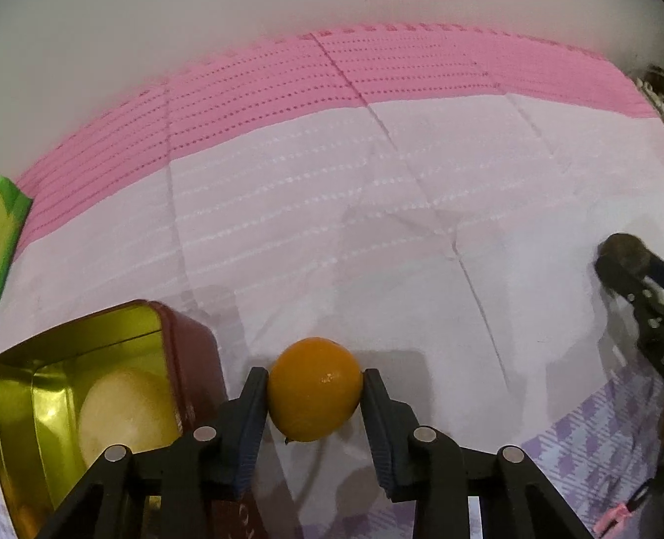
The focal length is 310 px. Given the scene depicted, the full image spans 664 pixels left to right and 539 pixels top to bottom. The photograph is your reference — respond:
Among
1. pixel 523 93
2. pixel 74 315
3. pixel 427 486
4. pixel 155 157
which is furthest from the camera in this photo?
pixel 523 93

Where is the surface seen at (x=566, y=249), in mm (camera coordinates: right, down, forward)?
(159, -18, 161)

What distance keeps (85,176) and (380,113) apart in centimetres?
26.8

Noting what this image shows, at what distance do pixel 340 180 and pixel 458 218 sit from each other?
7.5 centimetres

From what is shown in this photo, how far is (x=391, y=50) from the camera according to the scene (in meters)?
0.249

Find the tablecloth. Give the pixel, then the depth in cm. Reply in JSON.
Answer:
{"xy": [361, 240], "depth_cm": 16.6}

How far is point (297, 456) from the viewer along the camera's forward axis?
0.404ft

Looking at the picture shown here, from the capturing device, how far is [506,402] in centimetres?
12.8

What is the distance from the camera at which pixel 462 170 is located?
185 millimetres

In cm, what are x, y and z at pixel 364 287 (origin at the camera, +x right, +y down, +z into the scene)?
(1.7, 0.9, 15.5)

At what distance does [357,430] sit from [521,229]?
6.08 inches

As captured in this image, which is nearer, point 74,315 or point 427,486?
point 427,486

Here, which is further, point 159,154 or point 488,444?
point 159,154

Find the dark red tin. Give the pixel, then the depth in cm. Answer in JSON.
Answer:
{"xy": [193, 358], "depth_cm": 11.0}

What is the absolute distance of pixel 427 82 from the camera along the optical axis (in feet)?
0.745

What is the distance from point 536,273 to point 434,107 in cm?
14.9

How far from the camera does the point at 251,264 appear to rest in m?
0.162

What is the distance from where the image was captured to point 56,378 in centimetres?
13.5

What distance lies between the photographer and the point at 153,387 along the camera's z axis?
0.104 meters
